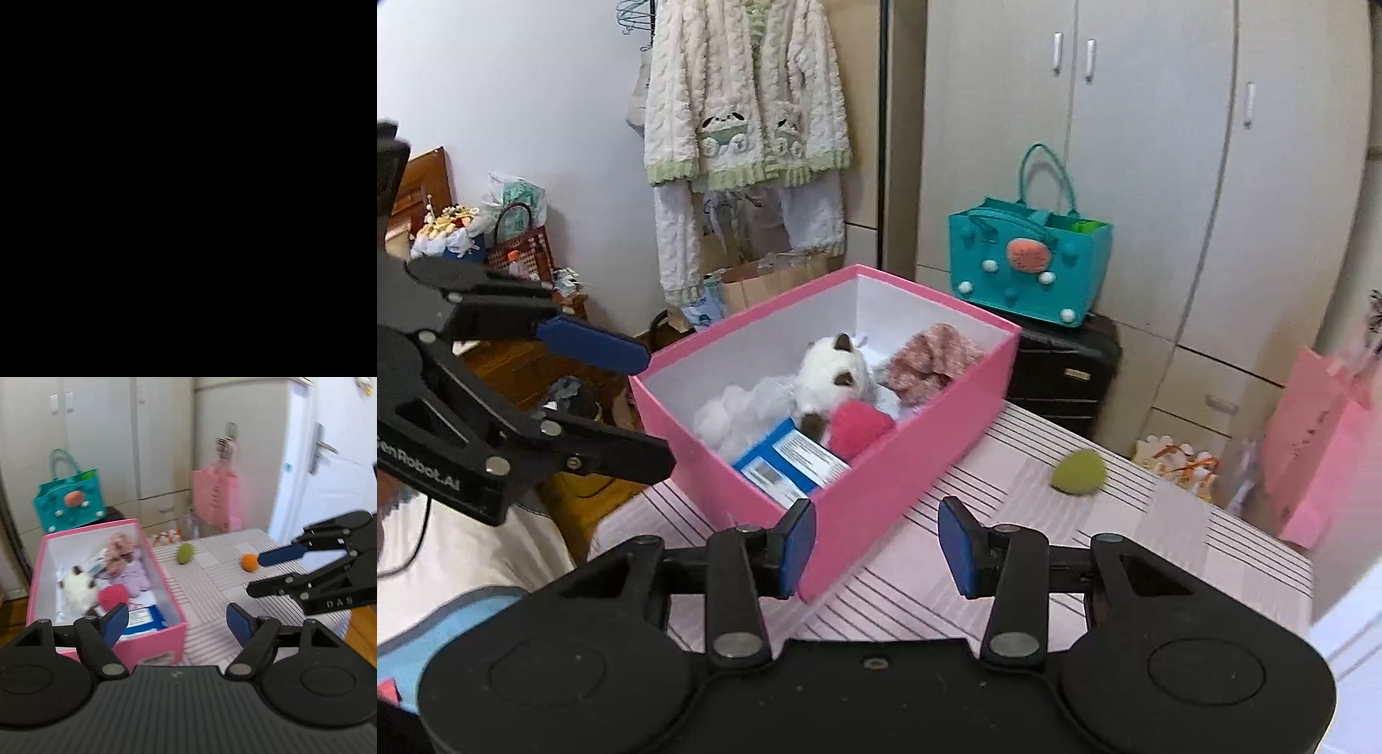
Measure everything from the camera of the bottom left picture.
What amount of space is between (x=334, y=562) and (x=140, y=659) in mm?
248

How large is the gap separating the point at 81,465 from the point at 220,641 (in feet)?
3.250

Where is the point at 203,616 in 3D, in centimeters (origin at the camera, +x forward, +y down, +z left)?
(40.0, 9.6, -2.8)

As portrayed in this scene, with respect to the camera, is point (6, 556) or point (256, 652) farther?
point (6, 556)

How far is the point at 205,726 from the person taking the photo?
0.039 m

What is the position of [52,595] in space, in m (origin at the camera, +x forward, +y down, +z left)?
(0.364, 0.061, 0.265)

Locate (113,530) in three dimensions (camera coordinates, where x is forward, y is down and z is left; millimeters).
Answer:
(443, -75, 161)

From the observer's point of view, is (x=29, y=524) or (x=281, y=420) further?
(x=29, y=524)

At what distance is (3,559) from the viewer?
0.963 metres

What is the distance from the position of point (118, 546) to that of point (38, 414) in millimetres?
855

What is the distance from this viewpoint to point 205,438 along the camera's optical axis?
1.052 metres

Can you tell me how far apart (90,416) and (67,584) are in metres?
0.873

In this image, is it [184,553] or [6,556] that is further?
[6,556]

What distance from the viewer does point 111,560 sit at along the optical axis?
383 millimetres

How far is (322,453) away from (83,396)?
3.587 feet

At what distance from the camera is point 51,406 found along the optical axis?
62.0cm

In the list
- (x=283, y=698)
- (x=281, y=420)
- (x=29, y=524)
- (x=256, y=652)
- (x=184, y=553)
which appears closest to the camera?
(x=283, y=698)

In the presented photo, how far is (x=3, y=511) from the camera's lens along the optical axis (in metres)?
0.811

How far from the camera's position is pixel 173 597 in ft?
0.954

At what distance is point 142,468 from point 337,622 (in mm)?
1109

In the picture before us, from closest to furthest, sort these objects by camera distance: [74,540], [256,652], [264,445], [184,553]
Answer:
1. [256,652]
2. [74,540]
3. [184,553]
4. [264,445]

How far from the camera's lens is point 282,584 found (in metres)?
0.175

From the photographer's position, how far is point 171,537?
1.364 m
